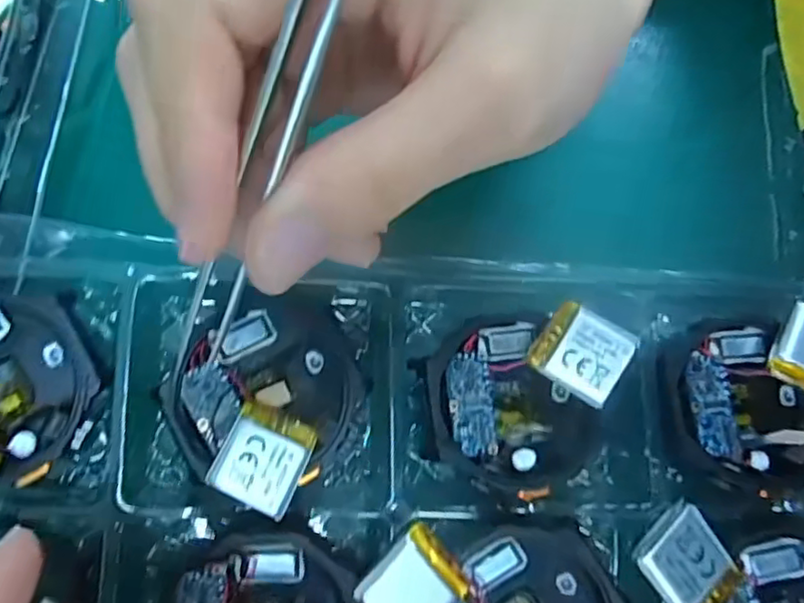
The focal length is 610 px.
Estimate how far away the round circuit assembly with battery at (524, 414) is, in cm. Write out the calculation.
Edge pixels: (414, 362), (631, 360)
Real size ≈ 6.0 cm
Apparent size = sqrt((631 - 414)^2 + (362 - 360)^2) = 217 px
Depth = focal length * real size / apparent size = 610 * 6.0 / 217 = 16.9 cm
